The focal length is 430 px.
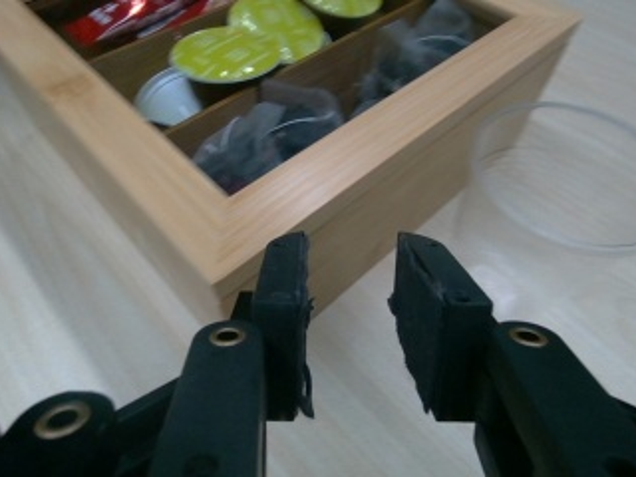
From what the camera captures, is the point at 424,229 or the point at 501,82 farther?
the point at 424,229

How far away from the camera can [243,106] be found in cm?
20.1

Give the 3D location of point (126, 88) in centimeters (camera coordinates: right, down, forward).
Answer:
(-10.2, -8.0, 22.7)

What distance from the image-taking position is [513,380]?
62mm

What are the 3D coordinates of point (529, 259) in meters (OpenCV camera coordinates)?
(0.074, 0.007, 0.152)

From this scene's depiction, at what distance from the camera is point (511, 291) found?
18.5cm

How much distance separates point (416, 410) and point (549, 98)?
0.851 ft

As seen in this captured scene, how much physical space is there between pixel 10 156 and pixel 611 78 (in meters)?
0.440

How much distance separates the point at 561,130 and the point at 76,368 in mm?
238

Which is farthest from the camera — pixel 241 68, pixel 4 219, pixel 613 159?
pixel 4 219

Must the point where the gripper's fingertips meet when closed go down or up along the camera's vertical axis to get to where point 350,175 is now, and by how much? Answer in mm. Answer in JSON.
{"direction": "up", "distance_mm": 29}

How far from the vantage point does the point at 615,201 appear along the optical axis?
0.178 m

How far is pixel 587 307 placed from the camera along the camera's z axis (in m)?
0.223

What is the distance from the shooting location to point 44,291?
0.721ft

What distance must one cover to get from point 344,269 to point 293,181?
0.214 ft

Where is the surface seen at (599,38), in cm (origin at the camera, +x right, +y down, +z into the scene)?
(24.3, -17.3, 37.3)

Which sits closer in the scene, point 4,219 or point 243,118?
point 243,118

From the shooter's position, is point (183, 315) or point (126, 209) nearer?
point (126, 209)

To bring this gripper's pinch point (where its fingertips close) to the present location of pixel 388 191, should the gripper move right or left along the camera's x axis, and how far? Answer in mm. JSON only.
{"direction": "right", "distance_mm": 22}

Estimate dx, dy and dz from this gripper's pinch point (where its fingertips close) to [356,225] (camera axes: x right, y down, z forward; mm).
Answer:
(8, -12, 67)

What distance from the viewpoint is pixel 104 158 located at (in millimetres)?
156

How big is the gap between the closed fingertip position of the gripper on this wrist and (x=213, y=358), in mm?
54

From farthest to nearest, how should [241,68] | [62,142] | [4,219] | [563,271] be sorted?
[4,219], [62,142], [241,68], [563,271]

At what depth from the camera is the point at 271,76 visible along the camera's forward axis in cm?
20.3

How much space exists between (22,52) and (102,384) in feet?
0.507

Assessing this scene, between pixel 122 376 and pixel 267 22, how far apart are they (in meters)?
0.198

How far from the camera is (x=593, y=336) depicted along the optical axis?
0.701ft
